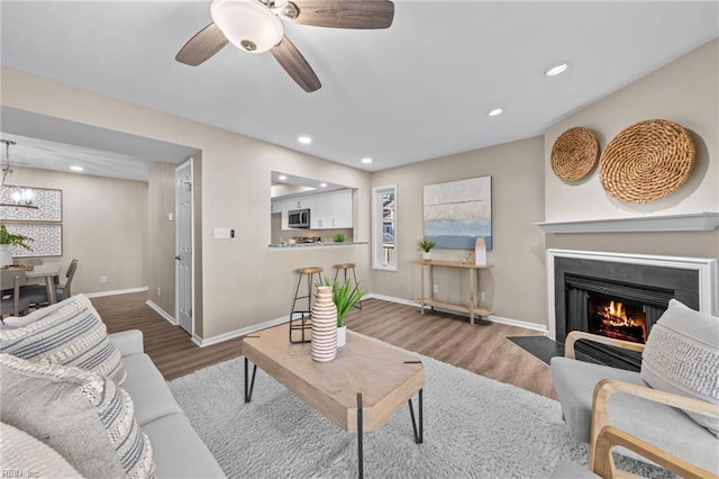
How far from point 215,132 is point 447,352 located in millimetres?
3555

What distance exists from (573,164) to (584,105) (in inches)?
22.2

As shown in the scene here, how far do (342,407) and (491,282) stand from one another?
10.7 feet

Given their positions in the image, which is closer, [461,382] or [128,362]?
[128,362]

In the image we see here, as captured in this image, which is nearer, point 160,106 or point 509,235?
point 160,106

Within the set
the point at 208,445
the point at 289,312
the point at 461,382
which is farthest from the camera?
the point at 289,312

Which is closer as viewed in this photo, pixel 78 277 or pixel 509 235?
pixel 509 235

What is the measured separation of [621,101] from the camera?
231 cm

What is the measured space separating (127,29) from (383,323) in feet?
12.0

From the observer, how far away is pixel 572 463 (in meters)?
0.97

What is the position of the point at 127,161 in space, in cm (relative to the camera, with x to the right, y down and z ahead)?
(-368, -124, 418)

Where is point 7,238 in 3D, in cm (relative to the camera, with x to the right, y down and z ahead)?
(-432, -1, 323)

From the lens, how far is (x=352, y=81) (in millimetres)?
2148

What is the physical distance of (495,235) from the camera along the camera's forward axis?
373 cm

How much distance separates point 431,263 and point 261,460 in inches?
124

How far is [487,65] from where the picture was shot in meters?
1.97

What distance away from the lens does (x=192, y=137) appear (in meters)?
2.87

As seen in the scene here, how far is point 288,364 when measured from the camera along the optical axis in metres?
1.53

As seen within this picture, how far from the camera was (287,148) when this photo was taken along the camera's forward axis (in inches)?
149

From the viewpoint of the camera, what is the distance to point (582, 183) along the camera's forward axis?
2.69 metres

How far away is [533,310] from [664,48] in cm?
276

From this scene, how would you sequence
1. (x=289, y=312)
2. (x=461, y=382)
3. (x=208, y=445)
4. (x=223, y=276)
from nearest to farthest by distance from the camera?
(x=208, y=445) → (x=461, y=382) → (x=223, y=276) → (x=289, y=312)

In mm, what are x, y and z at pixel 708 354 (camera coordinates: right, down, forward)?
(1482, 489, 1119)
